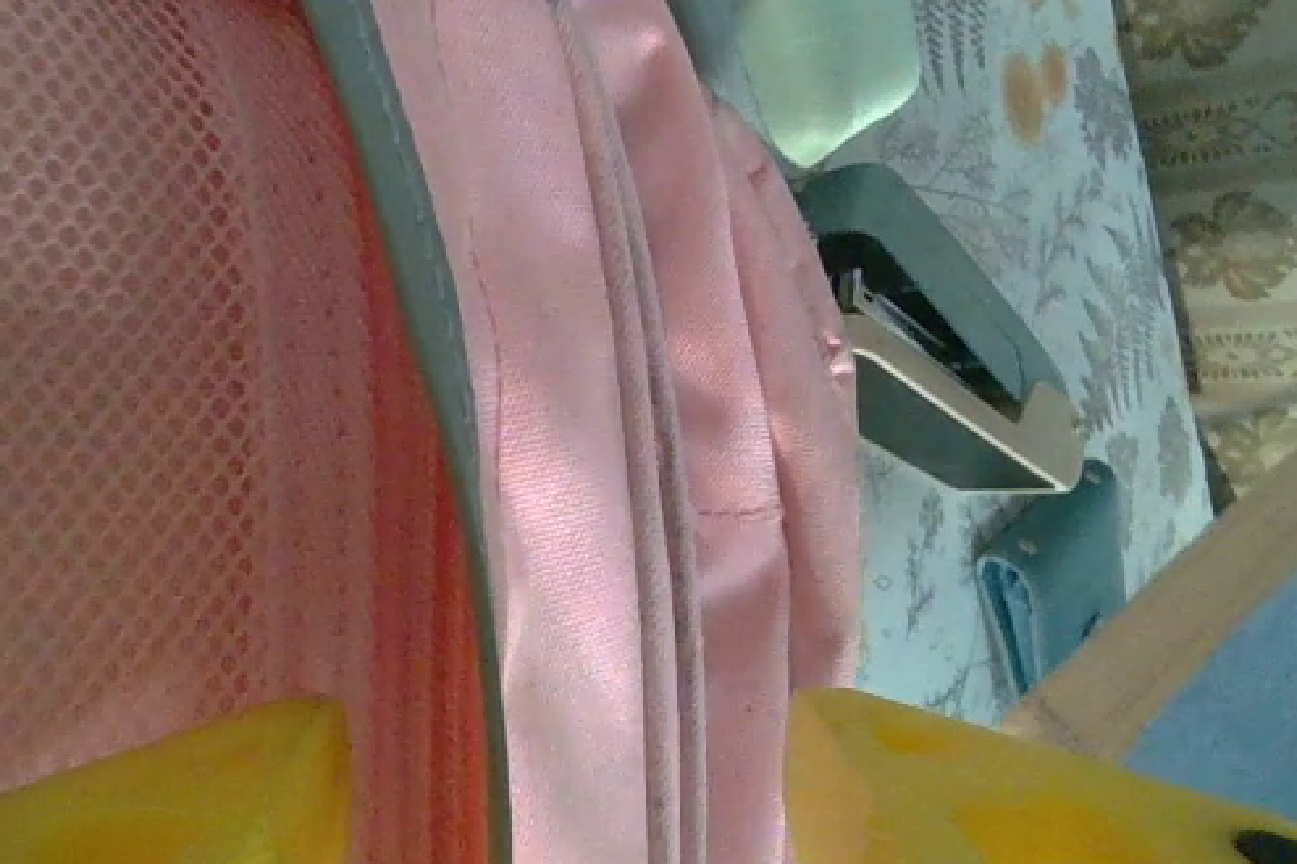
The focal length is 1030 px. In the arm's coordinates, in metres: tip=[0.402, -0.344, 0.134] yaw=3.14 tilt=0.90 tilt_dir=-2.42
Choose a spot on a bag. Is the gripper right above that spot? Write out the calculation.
Bag: pixel (431, 311)
Spot straight below the gripper: (455, 708)
Offset right in the picture: about -0.007 m
Offset up in the picture: about 0.040 m
Picture right, in the arm's axes = (cos(yaw), sin(yaw)) = (cos(3.14), sin(3.14)) = (-1.000, 0.002)
Picture up, in the arm's axes = (-sin(yaw), cos(yaw)) = (-0.002, -1.000)
Move = offset right * picture right + offset up * picture up = -0.007 * (-1.000, 0.002) + 0.040 * (-0.002, -1.000) = (0.007, -0.040) m
Target = tip + move = (0.402, -0.344) + (0.007, -0.040) = (0.409, -0.384) m
Length of the move = sqrt(0.007^2 + (-0.040)^2) = 0.041 m
Lined up (within 0.02 m)? 0.041 >= 0.02, so no
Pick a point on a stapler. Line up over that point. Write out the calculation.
Stapler: pixel (964, 400)
Spot straight below the gripper: (455, 708)
Offset right in the picture: about 0.235 m
Offset up in the picture: about 0.041 m
Picture right, in the arm's axes = (cos(yaw), sin(yaw)) = (cos(3.14), sin(3.14)) = (-1.000, 0.002)
Picture up, in the arm's axes = (-sin(yaw), cos(yaw)) = (-0.002, -1.000)
Move = offset right * picture right + offset up * picture up = 0.235 * (-1.000, 0.002) + 0.041 * (-0.002, -1.000) = (-0.235, -0.041) m
Target = tip + move = (0.402, -0.344) + (-0.235, -0.041) = (0.167, -0.385) m
Length of the move = sqrt((-0.235)^2 + (-0.041)^2) = 0.239 m
Lined up before moving (within 0.02 m)? 0.239 >= 0.02, so no
